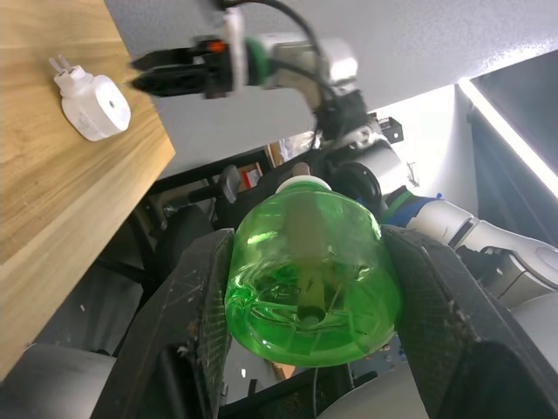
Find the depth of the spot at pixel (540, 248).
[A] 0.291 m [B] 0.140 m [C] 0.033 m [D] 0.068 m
[A]
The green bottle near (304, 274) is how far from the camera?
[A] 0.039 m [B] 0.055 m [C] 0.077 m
[C]
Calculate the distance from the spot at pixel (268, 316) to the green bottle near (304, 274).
0.017 m
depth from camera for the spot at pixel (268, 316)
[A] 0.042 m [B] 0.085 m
[B]
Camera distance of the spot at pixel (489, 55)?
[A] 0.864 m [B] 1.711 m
[A]
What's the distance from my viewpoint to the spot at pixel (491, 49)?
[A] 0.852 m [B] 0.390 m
[A]
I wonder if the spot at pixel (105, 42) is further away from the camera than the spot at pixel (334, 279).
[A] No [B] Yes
[B]
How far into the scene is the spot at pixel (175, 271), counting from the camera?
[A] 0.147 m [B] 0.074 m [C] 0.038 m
[B]
